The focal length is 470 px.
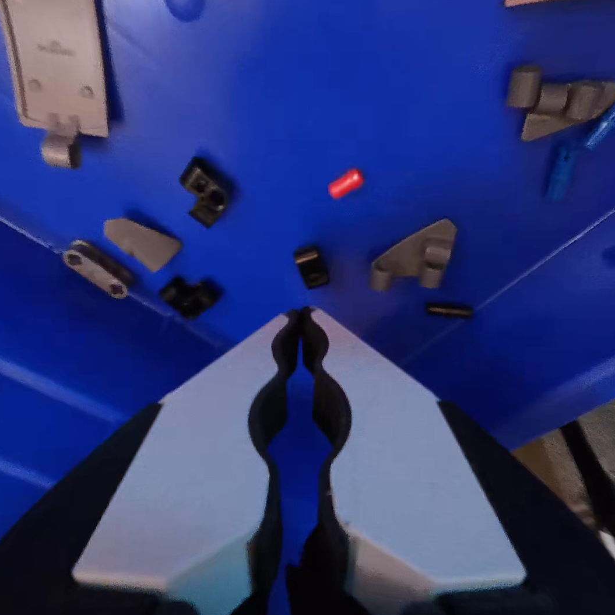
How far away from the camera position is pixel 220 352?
187mm

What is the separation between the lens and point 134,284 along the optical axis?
172 millimetres

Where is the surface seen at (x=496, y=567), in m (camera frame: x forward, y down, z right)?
(0.061, 0.036, 0.026)

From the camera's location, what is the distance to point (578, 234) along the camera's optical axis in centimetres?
15.3

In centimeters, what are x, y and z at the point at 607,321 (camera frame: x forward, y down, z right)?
(13.3, 0.5, 8.4)

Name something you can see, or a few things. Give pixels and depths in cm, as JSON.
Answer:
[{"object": "small black connector", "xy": [311, 267], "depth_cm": 15.7}, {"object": "red pin", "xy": [345, 183], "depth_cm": 14.3}]

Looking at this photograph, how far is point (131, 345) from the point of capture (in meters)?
0.16

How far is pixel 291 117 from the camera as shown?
0.446 ft

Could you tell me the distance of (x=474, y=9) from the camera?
12.0 cm

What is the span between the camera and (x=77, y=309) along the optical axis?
156mm

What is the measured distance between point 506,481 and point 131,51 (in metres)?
0.13

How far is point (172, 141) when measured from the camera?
141mm
